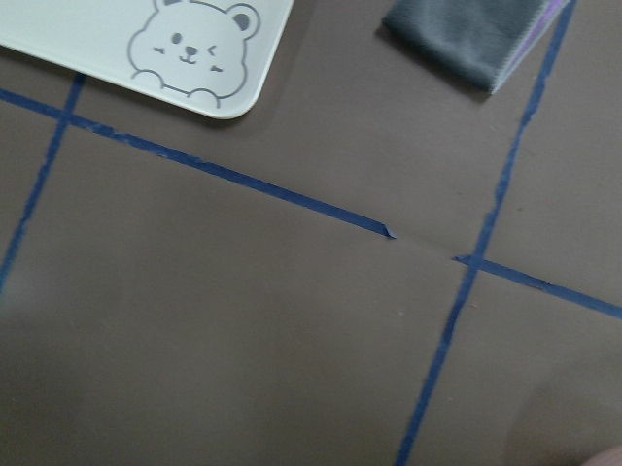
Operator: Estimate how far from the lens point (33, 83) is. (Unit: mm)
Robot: 414
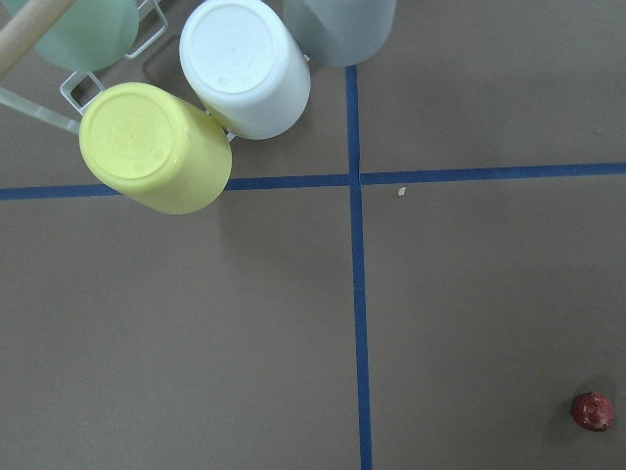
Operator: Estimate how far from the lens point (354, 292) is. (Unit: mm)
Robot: 388
